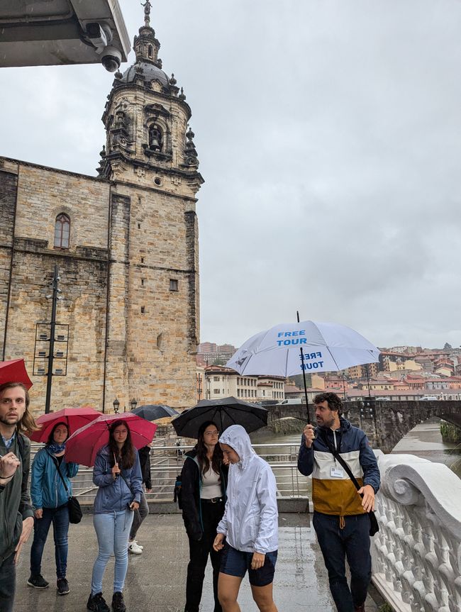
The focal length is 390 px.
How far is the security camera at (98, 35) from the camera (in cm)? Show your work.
Endpoints: (85, 35), (112, 35)
Real span ≈ 15.0 cm
Apparent span = 112 − 85 = 27 px
Distance from the camera = focal length × real span / apparent span = 390 × 15.0 / 27 = 216.7 cm
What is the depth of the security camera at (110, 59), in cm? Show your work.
Endpoints: (111, 46), (111, 73)
Real span ≈ 16.5 cm
Apparent span = 73 − 46 = 27 px
Distance from the camera = focal length × real span / apparent span = 390 × 16.5 / 27 = 238.3 cm
